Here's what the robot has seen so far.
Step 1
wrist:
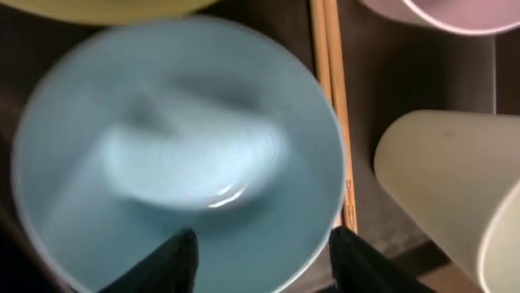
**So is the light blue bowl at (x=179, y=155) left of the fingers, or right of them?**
left

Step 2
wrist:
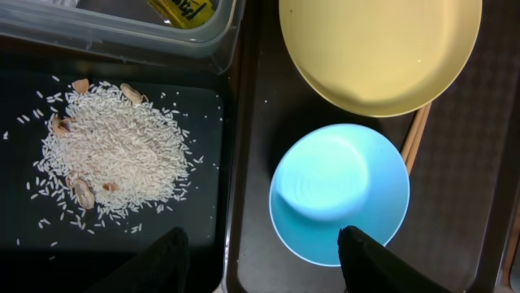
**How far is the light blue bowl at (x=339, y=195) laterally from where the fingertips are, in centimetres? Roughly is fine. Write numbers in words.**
right: eight centimetres

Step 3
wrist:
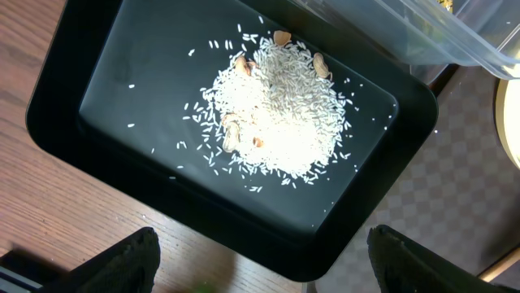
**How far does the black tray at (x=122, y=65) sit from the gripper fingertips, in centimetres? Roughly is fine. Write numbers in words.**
twenty-one centimetres

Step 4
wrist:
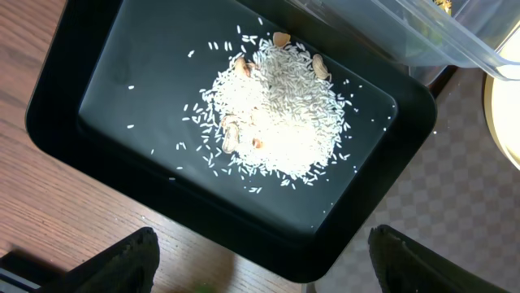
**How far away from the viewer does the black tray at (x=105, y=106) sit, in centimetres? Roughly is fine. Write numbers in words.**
twenty-three centimetres

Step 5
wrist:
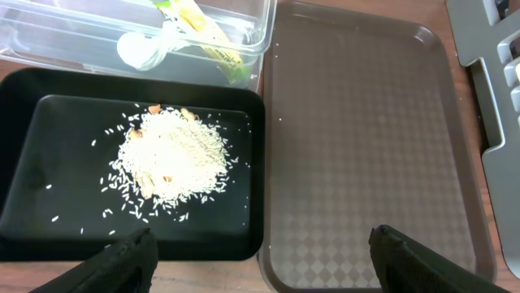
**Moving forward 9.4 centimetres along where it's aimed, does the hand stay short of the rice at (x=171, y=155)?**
yes

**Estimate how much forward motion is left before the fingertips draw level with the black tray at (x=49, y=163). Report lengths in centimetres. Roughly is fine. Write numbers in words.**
seventeen centimetres

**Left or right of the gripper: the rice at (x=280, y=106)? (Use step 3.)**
right

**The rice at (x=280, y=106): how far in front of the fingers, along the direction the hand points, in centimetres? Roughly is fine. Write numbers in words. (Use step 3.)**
fifteen centimetres

